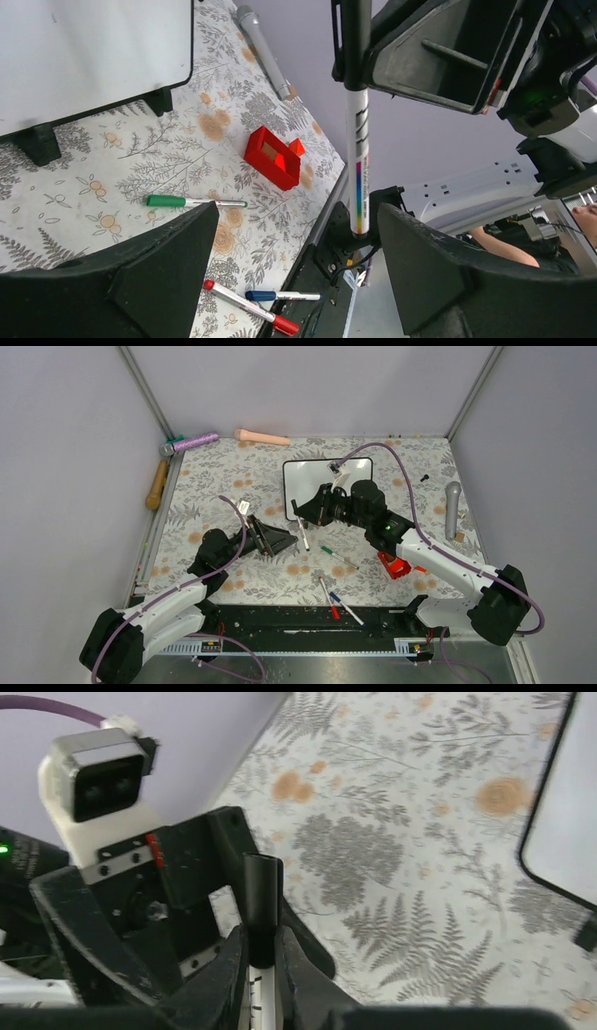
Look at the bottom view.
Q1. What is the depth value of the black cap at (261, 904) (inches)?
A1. 5.3 in

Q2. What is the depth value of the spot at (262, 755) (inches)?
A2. 25.0 in

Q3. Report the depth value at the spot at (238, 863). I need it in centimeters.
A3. 25.0 cm

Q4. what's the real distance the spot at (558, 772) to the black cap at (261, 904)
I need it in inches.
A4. 9.6 in

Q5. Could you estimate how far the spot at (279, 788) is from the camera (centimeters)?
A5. 58.4 cm

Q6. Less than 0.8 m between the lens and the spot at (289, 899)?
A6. Yes

